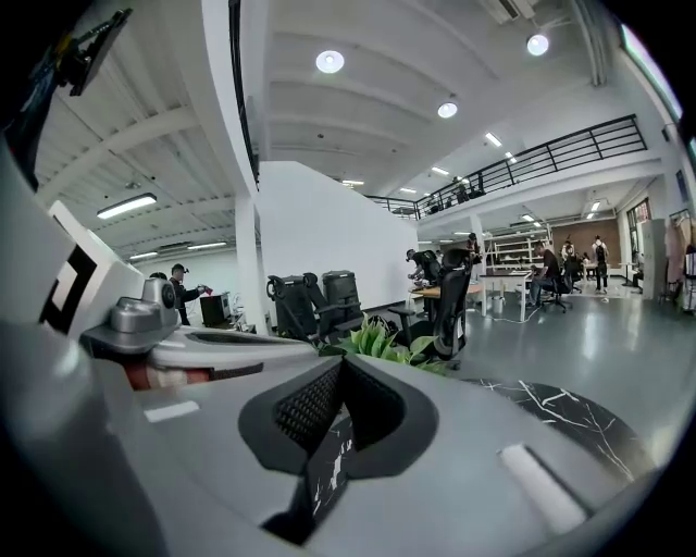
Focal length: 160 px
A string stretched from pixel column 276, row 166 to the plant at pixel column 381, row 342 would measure 3.9 meters.
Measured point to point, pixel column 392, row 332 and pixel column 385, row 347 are 2.0 meters apart.
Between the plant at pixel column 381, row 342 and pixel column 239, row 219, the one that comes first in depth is the plant at pixel column 381, row 342.
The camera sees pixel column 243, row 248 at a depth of 2.1 meters.
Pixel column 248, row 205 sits 2.1 meters from the camera.
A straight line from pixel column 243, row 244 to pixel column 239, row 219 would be 0.4 meters long.
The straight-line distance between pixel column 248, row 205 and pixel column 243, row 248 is 0.7 meters.
